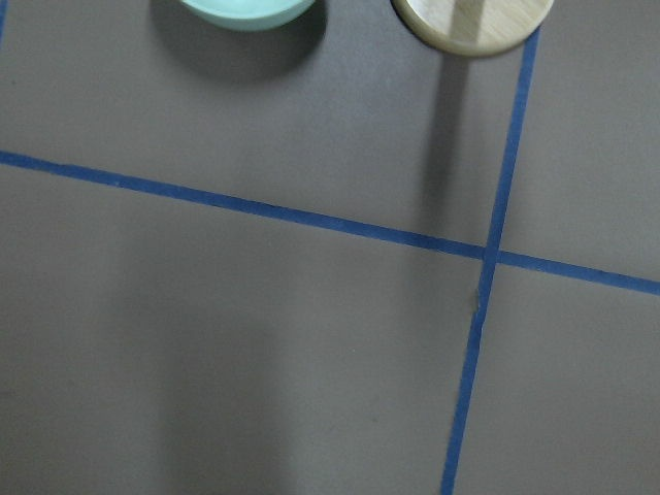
Input: What's the distance from my viewpoint to point (592, 208)? No need to be exact.
Output: Maybe 37 cm.
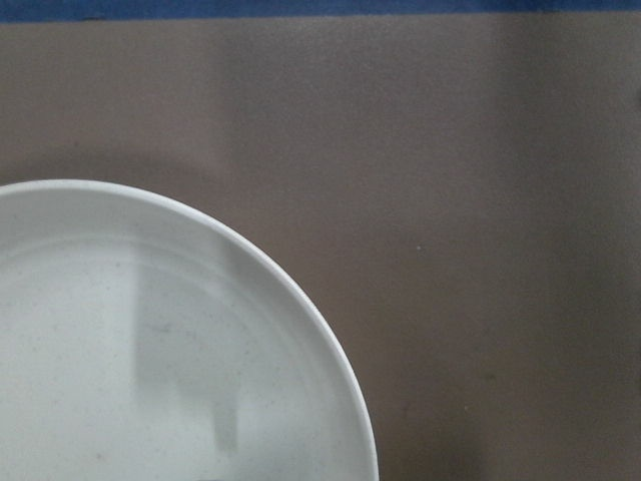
Input: What's the distance from my viewpoint to point (115, 150)? No need to be exact.
Output: Maybe 18 cm.
